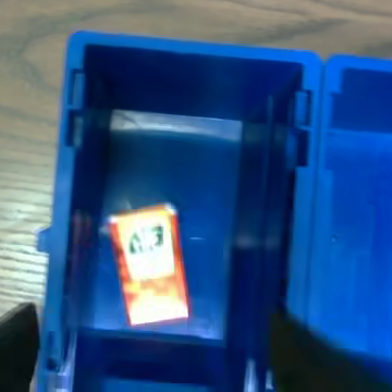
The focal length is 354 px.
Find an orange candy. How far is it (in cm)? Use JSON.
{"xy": [151, 280], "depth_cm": 17.9}
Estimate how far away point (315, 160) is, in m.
0.137
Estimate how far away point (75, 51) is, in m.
0.133
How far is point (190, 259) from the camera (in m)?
0.214
